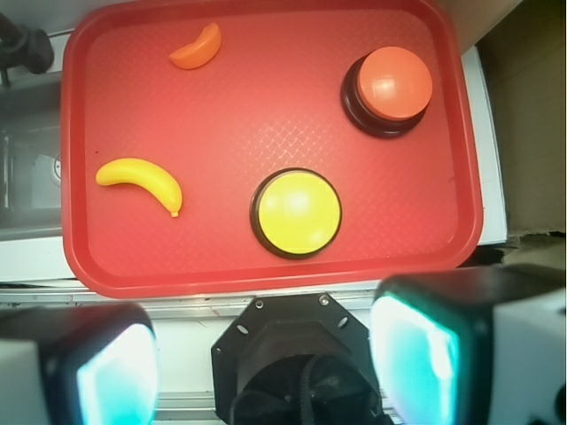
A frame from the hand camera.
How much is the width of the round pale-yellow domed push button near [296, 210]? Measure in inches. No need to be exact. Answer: Roughly 3 in.
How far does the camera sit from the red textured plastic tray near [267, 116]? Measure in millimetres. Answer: About 296 mm from the camera.
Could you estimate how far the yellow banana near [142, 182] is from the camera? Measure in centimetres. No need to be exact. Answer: 27 cm from the camera.
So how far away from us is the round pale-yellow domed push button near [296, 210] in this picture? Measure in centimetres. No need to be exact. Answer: Depth: 26 cm.
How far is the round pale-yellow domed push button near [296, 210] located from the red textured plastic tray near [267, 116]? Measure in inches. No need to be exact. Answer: That's roughly 4 in.
